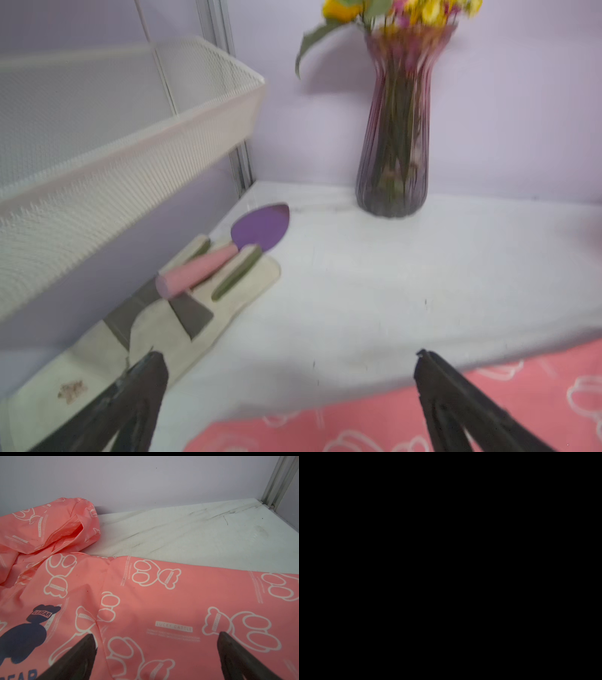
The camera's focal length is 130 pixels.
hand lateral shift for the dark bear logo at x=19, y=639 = 0.138 m to the left
